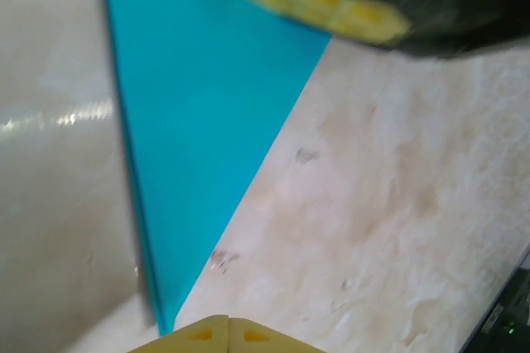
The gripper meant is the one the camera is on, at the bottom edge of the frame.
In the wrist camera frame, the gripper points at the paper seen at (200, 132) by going up.
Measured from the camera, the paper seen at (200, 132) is 4 inches away.
